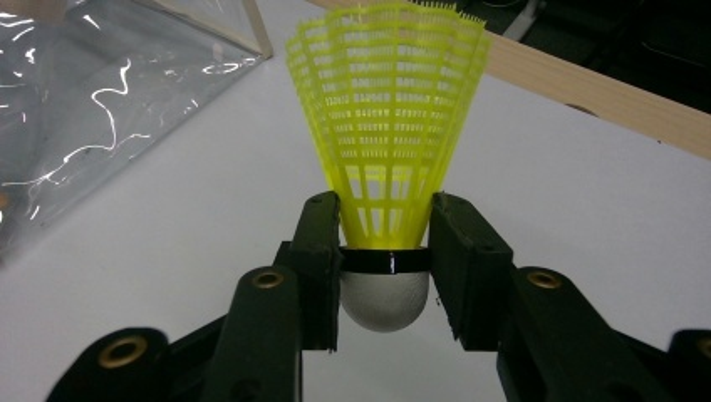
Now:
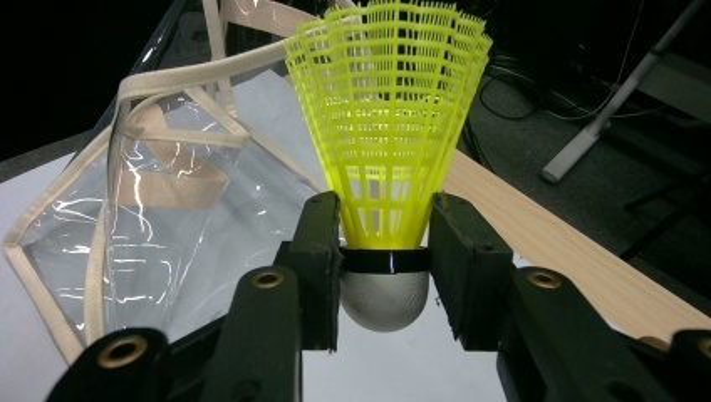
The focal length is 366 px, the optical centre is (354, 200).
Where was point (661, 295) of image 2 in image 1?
[574, 69]
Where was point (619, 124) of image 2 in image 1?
[554, 4]
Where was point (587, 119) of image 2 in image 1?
[523, 4]
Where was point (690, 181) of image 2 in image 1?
[619, 29]
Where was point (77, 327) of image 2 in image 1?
out of view
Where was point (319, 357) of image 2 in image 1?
[212, 162]
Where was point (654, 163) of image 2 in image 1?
[591, 35]
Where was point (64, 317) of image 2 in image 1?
out of view
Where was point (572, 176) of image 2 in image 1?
hidden
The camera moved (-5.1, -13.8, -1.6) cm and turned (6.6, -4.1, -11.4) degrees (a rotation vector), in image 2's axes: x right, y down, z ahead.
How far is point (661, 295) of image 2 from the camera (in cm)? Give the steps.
Match in image 1: (574, 69)
Lens distortion: small
Corrected for the turn = (574, 69) rotated by (-6.6, 4.1, 11.4) degrees = (623, 158)
Disparity in y = 158 − 295 = -137 px
Pixels from centre = 158 − 200 = -42 px
Depth = (focal length × move down − pixels from centre × move ahead) / disparity = (366 × (-13.8) − (-42) × (-1.6)) / (-137) = (-5050.8 − 67.2) / (-137) = -5118 / (-137) = 37.4 cm
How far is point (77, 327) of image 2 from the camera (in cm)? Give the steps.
Match in image 1: out of view, so can't triangulate
Depth ≈ 27.8 cm
